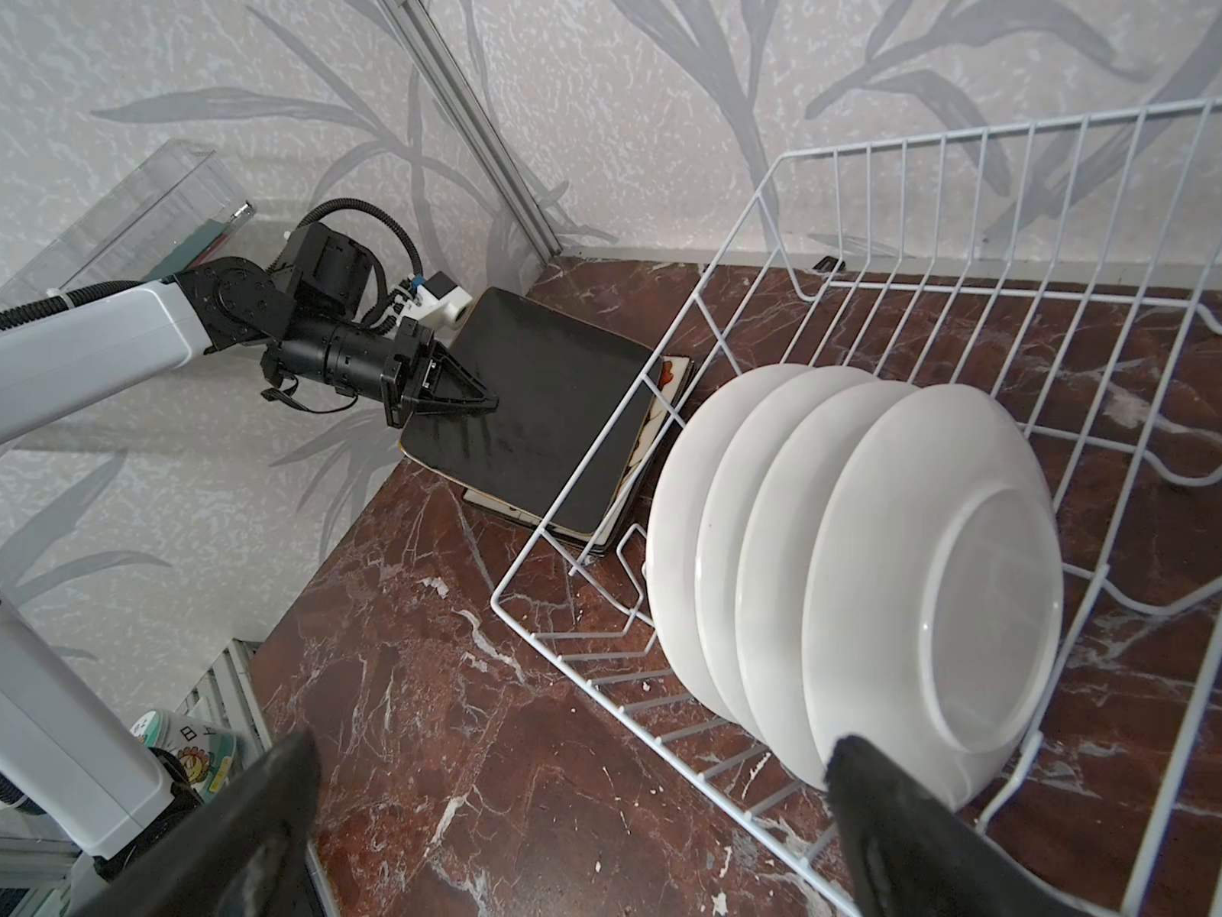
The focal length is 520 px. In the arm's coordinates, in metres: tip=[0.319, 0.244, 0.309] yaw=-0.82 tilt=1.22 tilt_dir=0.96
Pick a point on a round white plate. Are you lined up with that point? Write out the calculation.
Round white plate: at (810, 460)
Spot straight below the gripper: (776, 849)
Offset right in the picture ≈ 0.062 m
Offset up in the picture ≈ 0.125 m
Picture right, in the arm's axes = (cos(yaw), sin(yaw)) = (cos(-0.82), sin(-0.82)) = (0.682, -0.731)
Picture up, in the arm's axes = (-sin(yaw), cos(yaw)) = (0.731, 0.682)
Move = offset right · picture right + offset up · picture up = 0.062 · (0.682, -0.731) + 0.125 · (0.731, 0.682) = (0.134, 0.040) m
Goal = tip + move = (0.319, 0.244) + (0.134, 0.040) = (0.453, 0.284) m
Distance to move = √(0.134² + 0.040²) = 0.140 m
Lined up (within 0.02 m)? 0.140 ≥ 0.02, so no
